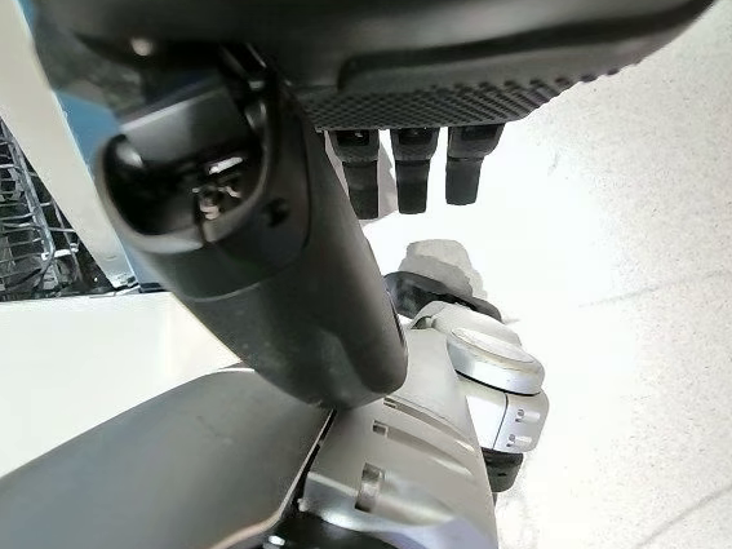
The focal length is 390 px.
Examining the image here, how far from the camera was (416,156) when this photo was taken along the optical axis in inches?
6.29

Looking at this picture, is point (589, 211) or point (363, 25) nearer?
point (363, 25)

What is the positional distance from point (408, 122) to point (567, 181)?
55.4cm

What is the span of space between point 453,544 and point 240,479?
51mm

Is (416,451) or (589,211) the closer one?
(416,451)

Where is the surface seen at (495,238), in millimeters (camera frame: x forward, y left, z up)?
(587, -197, 55)

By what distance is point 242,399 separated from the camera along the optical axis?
10.9 cm

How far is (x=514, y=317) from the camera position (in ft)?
1.921

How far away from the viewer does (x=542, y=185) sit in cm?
56.2

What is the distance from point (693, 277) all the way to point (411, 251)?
1.292 ft

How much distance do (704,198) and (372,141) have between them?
58.8 cm

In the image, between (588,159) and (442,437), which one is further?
(588,159)

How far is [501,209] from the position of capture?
0.581 meters

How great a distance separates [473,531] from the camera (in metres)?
0.091

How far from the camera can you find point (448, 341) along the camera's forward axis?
0.863 feet

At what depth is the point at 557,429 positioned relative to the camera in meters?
0.579

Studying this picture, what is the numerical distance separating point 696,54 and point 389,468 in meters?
0.696

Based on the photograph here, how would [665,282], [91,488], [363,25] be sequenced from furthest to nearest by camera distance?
[665,282] > [91,488] > [363,25]

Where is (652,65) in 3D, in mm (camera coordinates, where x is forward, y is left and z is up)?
(524, -393, 286)

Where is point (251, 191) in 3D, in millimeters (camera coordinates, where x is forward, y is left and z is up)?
(46, 13, 10)

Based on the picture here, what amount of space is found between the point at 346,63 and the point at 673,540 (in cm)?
79.1

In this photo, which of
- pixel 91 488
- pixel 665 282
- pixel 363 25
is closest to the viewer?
pixel 363 25

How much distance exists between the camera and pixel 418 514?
8.7 cm
